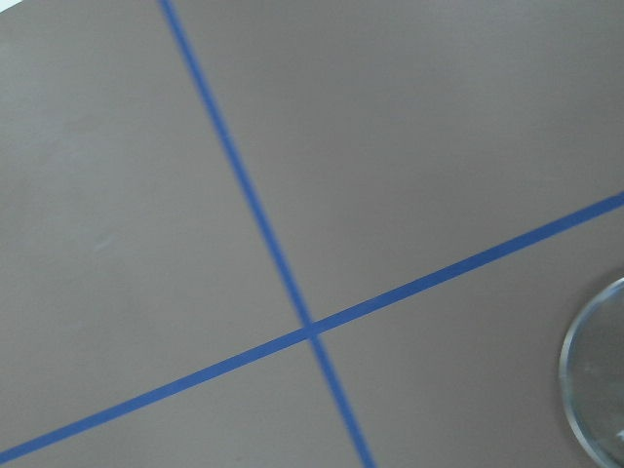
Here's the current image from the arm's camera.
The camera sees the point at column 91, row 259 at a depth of 16.2 inches.
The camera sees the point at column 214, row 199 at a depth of 15.8 inches.
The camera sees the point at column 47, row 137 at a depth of 16.8 inches.
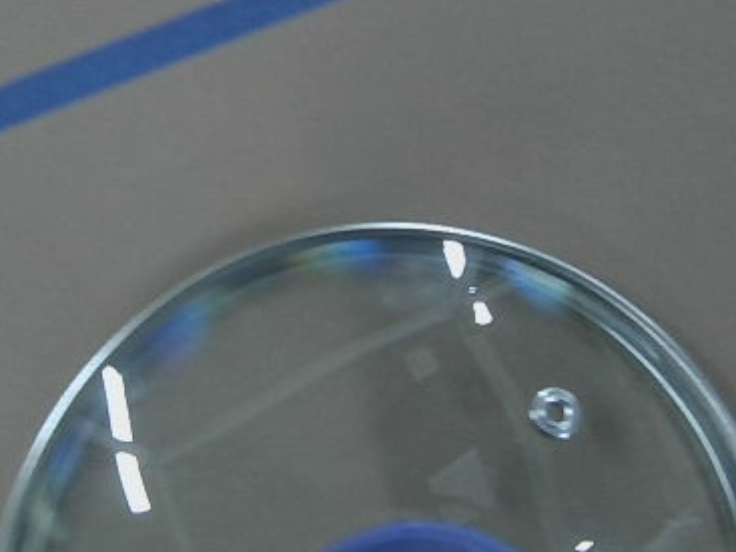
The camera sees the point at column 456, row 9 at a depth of 8.8 inches.
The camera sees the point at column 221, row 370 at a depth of 8.5 inches.
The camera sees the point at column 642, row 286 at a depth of 8.7 inches.
